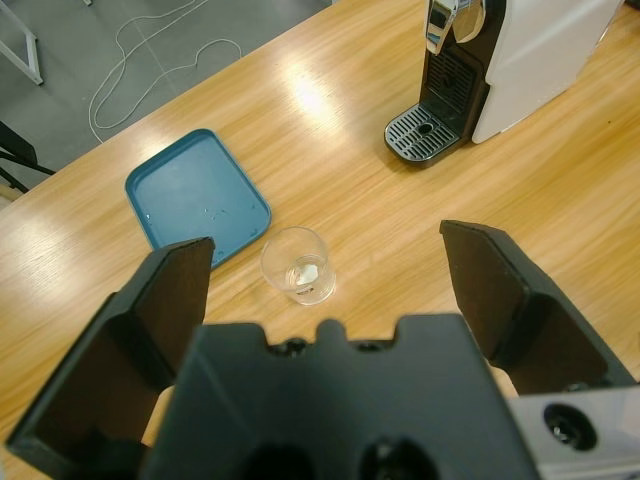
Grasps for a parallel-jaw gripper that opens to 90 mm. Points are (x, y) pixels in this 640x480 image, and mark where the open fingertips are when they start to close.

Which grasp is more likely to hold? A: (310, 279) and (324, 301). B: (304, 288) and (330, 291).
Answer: A

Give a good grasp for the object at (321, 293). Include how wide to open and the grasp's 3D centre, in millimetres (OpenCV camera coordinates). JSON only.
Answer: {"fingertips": [[302, 278], [320, 305]], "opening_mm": 39, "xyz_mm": [-17, 37, 335]}

